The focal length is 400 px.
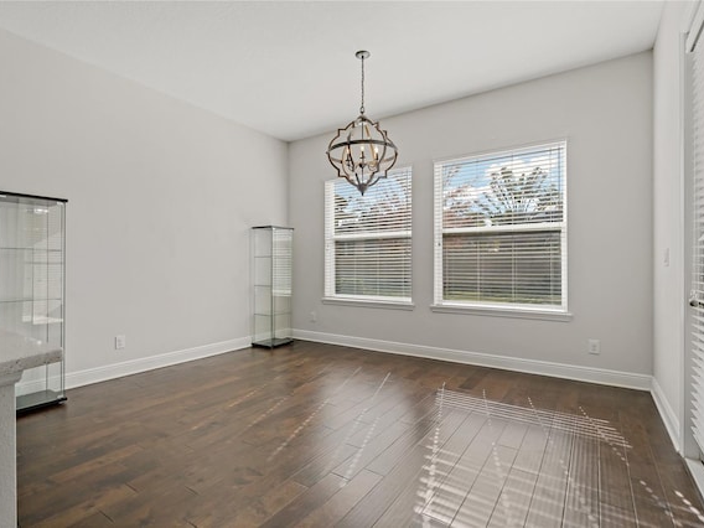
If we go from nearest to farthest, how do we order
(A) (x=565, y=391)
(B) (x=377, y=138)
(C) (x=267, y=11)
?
1. (C) (x=267, y=11)
2. (A) (x=565, y=391)
3. (B) (x=377, y=138)

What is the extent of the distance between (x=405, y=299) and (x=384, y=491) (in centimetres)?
303

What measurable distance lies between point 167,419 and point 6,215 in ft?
6.67

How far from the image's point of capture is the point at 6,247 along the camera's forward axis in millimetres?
3033

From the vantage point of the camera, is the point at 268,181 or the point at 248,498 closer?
the point at 248,498

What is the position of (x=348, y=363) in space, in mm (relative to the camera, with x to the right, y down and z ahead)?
(-37, 1077, 4328)

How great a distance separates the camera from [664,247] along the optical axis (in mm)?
2900

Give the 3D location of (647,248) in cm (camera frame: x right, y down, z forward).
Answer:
(251, -13, 347)

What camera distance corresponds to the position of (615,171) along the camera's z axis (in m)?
3.60

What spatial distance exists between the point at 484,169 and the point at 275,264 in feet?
9.25

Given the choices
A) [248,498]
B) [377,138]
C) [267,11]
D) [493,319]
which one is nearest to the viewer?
[248,498]

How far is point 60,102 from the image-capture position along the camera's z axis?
11.2 feet

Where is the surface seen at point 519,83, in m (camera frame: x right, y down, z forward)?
(1.68, -1.81, 4.06)

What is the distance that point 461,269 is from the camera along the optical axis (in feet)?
14.6

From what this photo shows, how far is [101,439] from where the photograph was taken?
96.2 inches

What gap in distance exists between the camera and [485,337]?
13.8ft

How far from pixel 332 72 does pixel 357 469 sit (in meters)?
3.34

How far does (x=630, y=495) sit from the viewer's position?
1.93 meters

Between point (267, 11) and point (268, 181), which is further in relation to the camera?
point (268, 181)

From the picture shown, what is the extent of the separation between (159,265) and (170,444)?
2268 millimetres

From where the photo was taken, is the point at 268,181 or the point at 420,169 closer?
the point at 420,169

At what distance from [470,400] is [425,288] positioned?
1665mm

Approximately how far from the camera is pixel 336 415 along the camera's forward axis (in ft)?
9.41
